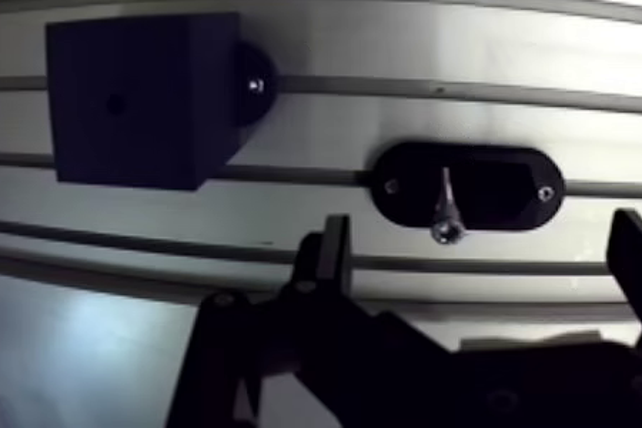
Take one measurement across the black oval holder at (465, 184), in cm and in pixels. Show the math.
Real size ~ 10.6 cm
Edge pixels: (365, 181), (565, 191)
Size in the image = sqrt((565 - 365)**2 + (191 - 181)**2) = 200 px
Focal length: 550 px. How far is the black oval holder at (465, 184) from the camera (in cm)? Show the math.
Distance from the camera = focal length * real size / size in the image = 550 * 10.6 / 200 = 29.1 cm
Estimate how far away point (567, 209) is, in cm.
29.7
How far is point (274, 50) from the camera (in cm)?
27.6
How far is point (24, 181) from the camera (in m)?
0.301
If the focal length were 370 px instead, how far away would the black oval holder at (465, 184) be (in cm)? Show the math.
Distance from the camera = focal length * real size / size in the image = 370 * 10.6 / 200 = 19.6 cm
